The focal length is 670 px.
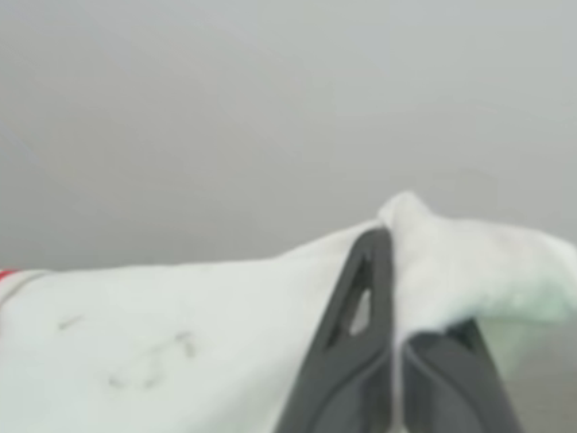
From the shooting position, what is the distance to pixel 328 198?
54.3 cm

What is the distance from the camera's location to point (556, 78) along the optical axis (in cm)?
45.3

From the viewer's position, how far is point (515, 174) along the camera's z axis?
508mm

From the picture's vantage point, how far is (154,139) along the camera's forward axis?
52.2cm

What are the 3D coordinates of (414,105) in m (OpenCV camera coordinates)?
(0.093, -0.082, 0.479)

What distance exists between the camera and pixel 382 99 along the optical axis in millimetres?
479

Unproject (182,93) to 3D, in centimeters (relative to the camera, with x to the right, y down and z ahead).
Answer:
(-7.5, -9.0, 49.5)

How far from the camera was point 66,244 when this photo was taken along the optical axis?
60.1 cm

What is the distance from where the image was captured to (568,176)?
502 mm

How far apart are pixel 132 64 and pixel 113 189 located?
0.117 m

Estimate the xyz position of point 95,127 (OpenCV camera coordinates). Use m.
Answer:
(-0.143, -0.068, 0.522)

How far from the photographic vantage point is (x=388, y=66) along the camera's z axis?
46.3 centimetres

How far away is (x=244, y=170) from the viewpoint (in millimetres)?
534
